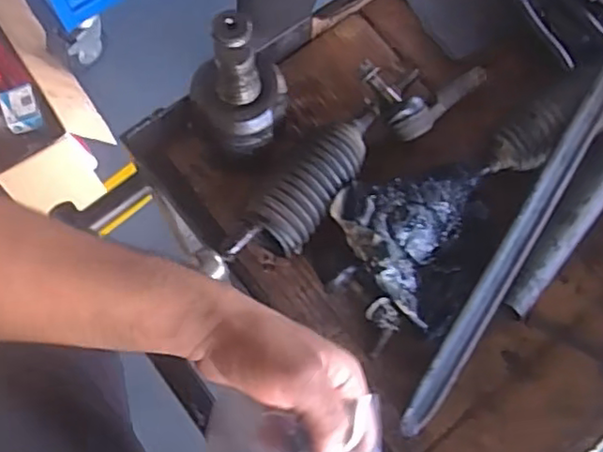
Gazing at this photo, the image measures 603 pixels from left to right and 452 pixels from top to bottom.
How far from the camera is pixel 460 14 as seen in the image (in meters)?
0.671

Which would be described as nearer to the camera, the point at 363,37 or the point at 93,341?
the point at 93,341

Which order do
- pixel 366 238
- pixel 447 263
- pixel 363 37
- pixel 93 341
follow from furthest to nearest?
pixel 363 37
pixel 447 263
pixel 366 238
pixel 93 341

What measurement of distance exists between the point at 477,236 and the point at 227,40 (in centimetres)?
29.5

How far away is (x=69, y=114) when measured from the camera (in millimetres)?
1352

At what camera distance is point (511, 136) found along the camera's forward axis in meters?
0.567

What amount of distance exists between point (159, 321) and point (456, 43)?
0.460 m

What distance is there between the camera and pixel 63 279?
1.131ft

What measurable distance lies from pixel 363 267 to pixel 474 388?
0.148 m

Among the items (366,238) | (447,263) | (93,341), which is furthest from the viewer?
(447,263)

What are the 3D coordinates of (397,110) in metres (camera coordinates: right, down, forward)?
(0.090, -0.109, 0.577)

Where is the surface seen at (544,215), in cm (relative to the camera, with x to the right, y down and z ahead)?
(21.3, -0.9, 54.0)

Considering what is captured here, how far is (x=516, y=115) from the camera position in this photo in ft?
1.855

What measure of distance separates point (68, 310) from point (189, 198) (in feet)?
0.837

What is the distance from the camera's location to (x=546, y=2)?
65.8cm

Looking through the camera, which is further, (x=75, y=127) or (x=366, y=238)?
(x=75, y=127)

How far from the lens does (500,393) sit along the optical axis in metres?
0.533

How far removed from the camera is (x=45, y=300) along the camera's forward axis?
341mm

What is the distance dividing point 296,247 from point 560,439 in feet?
0.906

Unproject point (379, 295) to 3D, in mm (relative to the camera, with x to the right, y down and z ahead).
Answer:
(64, 58, 509)

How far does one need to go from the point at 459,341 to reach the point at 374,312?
7.9 centimetres

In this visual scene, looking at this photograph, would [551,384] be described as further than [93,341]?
Yes

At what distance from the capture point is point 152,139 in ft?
1.948
